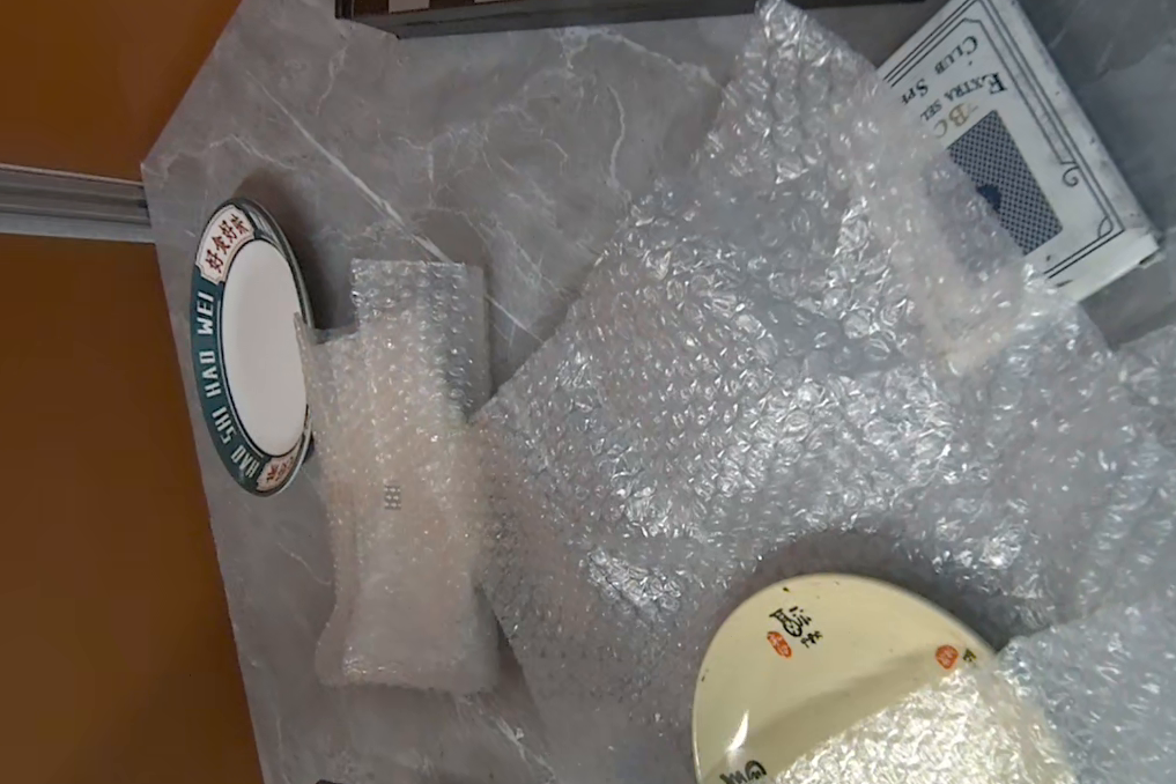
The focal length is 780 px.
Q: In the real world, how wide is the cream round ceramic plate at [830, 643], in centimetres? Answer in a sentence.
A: The cream round ceramic plate at [830, 643] is approximately 6.0 centimetres in width.
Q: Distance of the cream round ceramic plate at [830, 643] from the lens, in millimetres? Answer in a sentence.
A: The estimated depth of the cream round ceramic plate at [830, 643] from the camera is 303 millimetres.
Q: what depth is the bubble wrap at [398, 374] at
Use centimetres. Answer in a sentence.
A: In camera coordinates, the bubble wrap at [398, 374] has a depth of 40.9 centimetres.
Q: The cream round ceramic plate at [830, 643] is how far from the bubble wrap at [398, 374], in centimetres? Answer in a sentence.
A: A straight line from the bubble wrap at [398, 374] to the cream round ceramic plate at [830, 643] would be 25.6 centimetres long.
